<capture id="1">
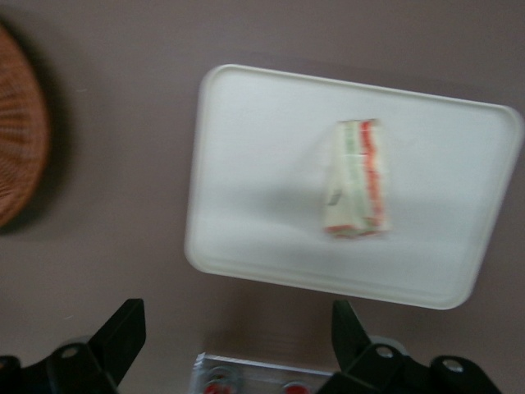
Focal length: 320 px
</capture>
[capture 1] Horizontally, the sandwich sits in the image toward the right.
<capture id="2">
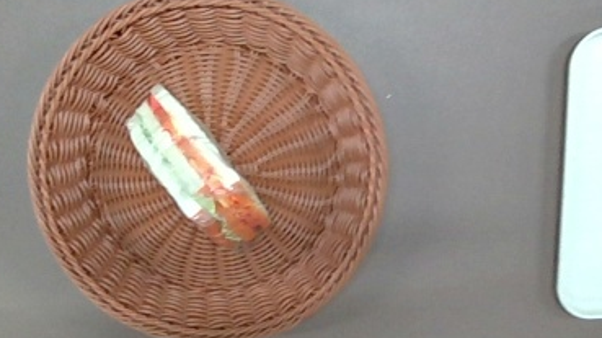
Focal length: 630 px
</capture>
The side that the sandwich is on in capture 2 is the left.
